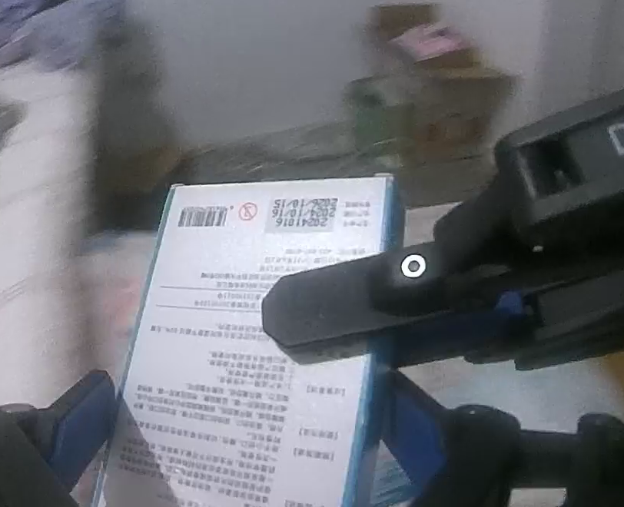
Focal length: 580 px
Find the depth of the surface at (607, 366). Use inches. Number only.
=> 14.6
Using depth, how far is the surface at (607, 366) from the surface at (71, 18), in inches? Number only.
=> 59.1
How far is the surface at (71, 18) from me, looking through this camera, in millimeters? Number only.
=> 1366
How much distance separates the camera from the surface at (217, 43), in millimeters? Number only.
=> 1878
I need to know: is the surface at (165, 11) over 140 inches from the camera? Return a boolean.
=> false
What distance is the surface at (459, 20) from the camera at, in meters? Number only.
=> 1.893
